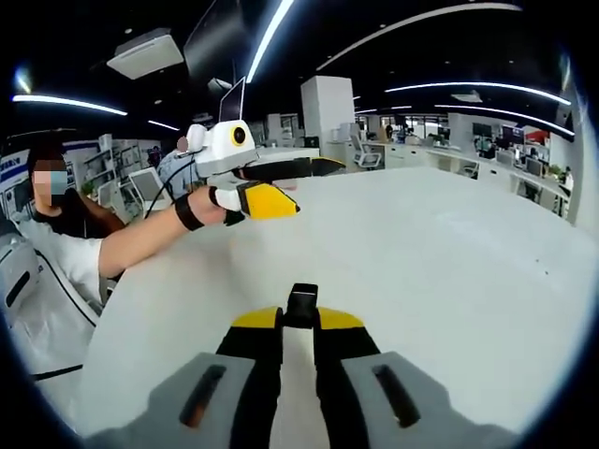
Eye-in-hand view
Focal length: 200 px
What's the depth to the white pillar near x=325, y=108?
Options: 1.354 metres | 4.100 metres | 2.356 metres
4.100 metres
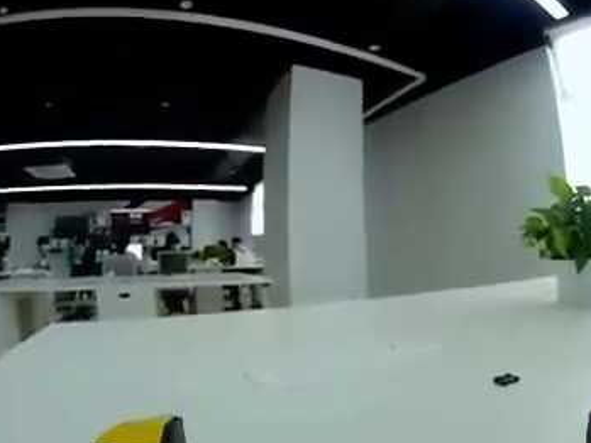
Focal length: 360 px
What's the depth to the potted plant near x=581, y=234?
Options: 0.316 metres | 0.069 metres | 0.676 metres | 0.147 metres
0.676 metres
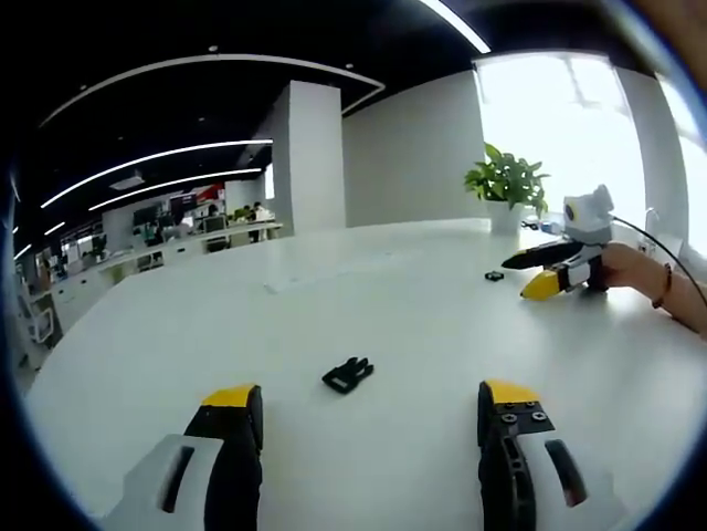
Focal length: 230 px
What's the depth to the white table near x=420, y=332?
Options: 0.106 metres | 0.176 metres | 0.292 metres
0.176 metres
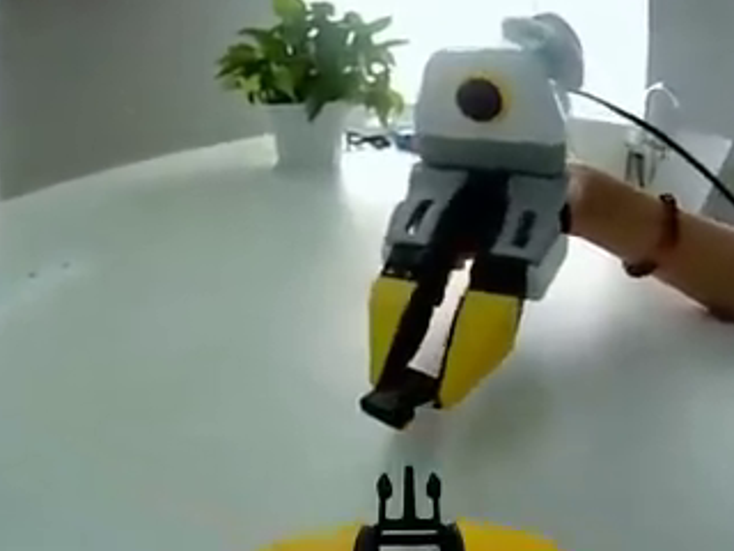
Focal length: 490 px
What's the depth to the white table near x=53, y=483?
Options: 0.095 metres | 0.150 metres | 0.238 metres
0.150 metres
